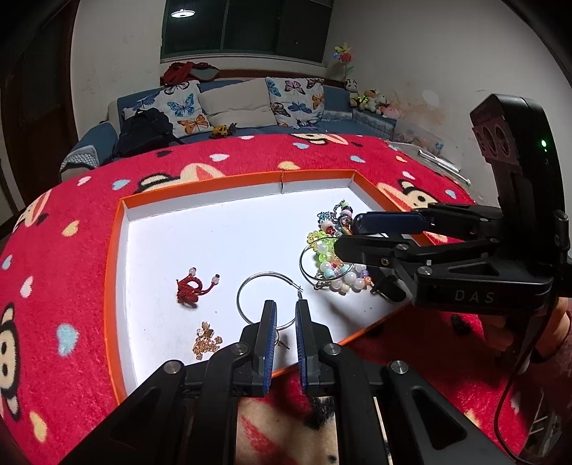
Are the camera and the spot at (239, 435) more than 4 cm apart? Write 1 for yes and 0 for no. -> 1
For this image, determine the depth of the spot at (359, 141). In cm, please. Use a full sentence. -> As far as I can tell, the spot at (359, 141) is 48.0 cm from the camera.
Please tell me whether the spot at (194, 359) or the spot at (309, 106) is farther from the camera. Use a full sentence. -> Of the two, the spot at (194, 359) and the spot at (309, 106), the farther is the spot at (309, 106).
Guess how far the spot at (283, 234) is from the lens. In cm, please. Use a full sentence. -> Looking through the camera, the spot at (283, 234) is about 21.2 cm away.
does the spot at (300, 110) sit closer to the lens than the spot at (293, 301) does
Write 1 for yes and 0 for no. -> 0
